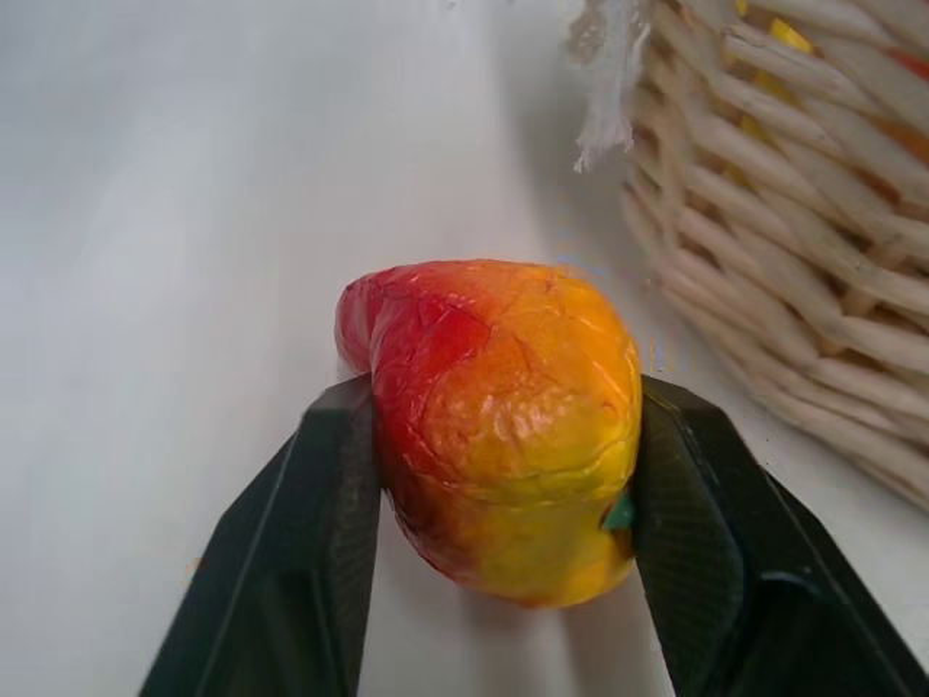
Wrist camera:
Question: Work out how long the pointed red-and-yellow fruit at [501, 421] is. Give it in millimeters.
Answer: ~51 mm

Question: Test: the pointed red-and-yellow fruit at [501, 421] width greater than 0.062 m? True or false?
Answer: False

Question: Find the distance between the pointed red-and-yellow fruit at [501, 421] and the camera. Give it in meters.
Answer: ~0.071 m

